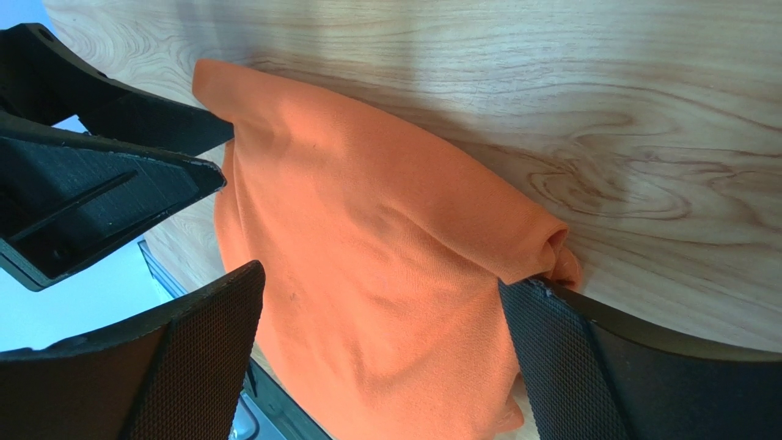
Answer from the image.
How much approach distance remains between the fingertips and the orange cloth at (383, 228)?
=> 1.5 centimetres
